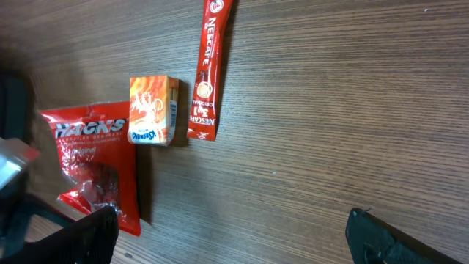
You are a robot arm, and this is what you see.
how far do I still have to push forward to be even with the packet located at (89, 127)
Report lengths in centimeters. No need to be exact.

Looks like 18 cm.

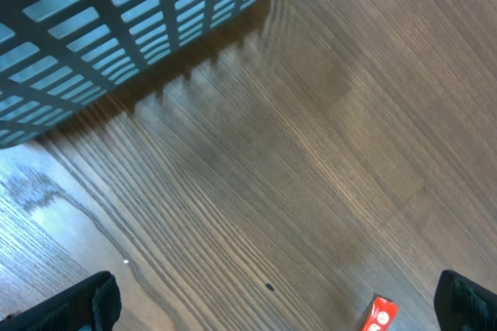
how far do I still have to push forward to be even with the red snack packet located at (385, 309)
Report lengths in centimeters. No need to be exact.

Looks like 23 cm.

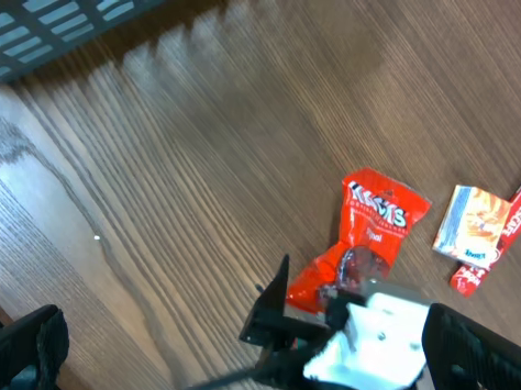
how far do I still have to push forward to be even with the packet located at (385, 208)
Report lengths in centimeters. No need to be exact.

Looks like 23 cm.

